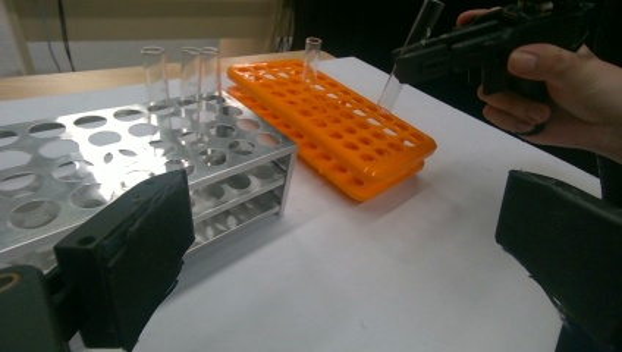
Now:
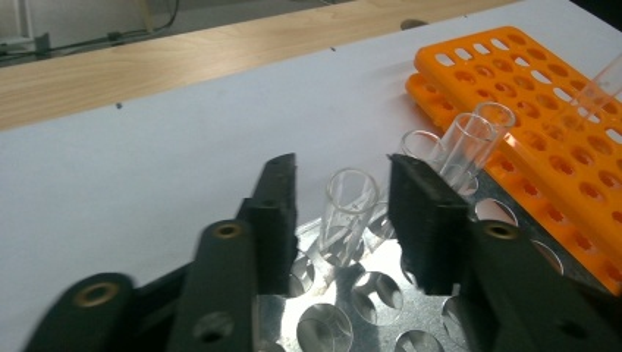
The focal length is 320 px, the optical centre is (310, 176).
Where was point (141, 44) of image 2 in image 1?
[20, 77]
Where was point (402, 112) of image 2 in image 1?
hidden
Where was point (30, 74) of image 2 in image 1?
out of view
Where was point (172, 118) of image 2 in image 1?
[40, 110]
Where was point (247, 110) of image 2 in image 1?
[105, 107]
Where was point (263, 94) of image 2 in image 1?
[120, 100]
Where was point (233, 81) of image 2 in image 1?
[97, 93]
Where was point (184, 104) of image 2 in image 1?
[52, 104]
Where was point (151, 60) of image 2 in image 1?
[28, 86]
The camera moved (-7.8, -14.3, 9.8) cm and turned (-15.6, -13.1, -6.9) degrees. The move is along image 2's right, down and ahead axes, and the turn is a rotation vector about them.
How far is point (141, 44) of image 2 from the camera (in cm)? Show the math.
In image 1: (20, 77)
Lens distortion: small
Corrected for the turn = (20, 77) rotated by (15.6, 13.1, 6.9) degrees = (122, -34)
Parallax in y = -34 − 44 = -78 px
Pixels from centre = -34 − 176 = -210 px
Depth = (focal length × move down − pixels from centre × move ahead) ÷ parallax = (320 × (-14.3) − (-210) × 9.8) ÷ (-78) = (-4576 − (-2058)) ÷ (-78) = -2518 ÷ (-78) = 32.3 cm
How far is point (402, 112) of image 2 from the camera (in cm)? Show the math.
In image 1: hidden, so can't triangulate
Depth by eye ≈ 28.2 cm
